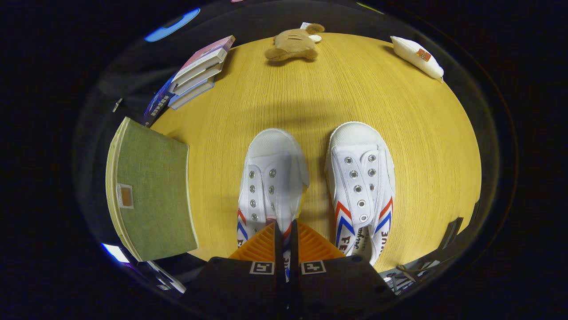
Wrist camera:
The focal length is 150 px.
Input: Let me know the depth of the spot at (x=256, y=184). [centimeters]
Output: 15.9 centimeters
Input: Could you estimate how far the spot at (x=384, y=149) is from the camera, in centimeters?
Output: 14.5 centimeters
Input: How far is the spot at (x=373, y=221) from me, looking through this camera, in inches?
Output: 5.0 inches
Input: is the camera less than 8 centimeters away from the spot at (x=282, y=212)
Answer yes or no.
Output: no
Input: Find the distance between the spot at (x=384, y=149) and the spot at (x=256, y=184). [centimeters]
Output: 15.7 centimeters
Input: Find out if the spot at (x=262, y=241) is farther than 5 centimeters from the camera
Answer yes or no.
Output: yes
